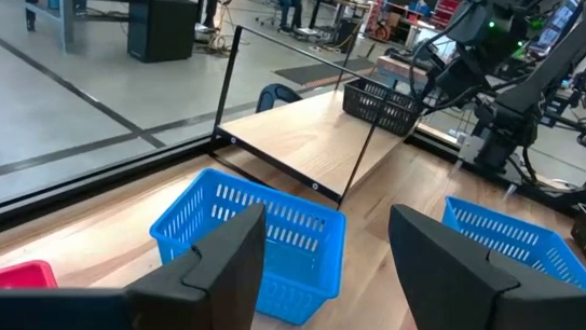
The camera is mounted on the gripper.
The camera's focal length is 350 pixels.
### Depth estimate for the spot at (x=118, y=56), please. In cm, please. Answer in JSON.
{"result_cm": 326.0}

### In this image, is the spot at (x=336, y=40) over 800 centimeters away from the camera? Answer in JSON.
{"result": false}

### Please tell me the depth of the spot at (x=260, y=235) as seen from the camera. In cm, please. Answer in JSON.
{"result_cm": 9.2}

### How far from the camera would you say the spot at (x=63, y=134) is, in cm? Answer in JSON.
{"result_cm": 197.5}

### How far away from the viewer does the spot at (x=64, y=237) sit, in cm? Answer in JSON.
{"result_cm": 31.4}

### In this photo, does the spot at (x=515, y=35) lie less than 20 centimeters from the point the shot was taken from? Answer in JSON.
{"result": false}

